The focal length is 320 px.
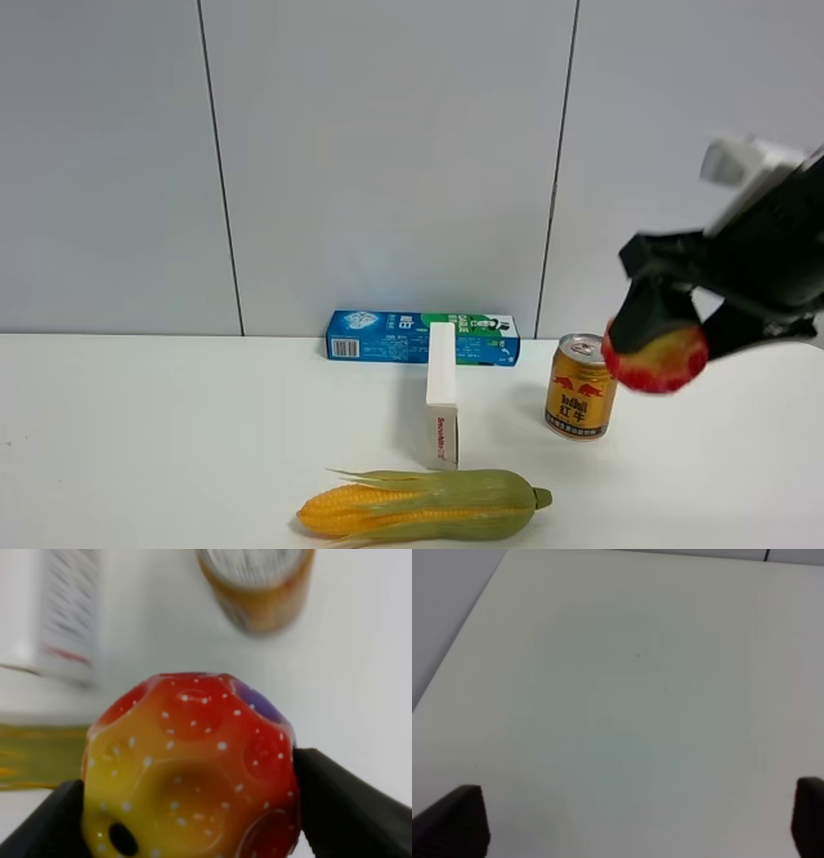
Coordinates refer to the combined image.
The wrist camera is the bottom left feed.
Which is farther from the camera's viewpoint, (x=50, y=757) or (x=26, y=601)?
(x=50, y=757)

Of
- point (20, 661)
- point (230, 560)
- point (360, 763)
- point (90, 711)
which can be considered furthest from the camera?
point (90, 711)

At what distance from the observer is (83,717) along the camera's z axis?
0.315 m

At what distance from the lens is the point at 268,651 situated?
0.932ft

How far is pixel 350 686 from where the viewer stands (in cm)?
27.1

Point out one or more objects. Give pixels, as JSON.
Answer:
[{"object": "rainbow ball", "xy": [190, 774]}]

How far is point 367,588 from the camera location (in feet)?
0.879

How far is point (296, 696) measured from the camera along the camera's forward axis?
28.0 centimetres

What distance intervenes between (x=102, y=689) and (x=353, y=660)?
229 millimetres

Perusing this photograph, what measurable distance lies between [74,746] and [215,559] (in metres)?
0.206

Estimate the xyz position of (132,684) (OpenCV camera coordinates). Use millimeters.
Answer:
(-70, -8, 308)

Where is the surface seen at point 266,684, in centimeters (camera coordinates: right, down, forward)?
(5.4, -0.7, 28.4)

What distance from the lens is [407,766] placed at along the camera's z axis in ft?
0.862

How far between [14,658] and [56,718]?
102 millimetres

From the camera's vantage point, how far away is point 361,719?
27.0 cm

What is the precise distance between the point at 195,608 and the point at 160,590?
0.127 feet

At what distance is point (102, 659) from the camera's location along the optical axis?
31.4cm

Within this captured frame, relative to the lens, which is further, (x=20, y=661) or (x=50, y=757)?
(x=50, y=757)
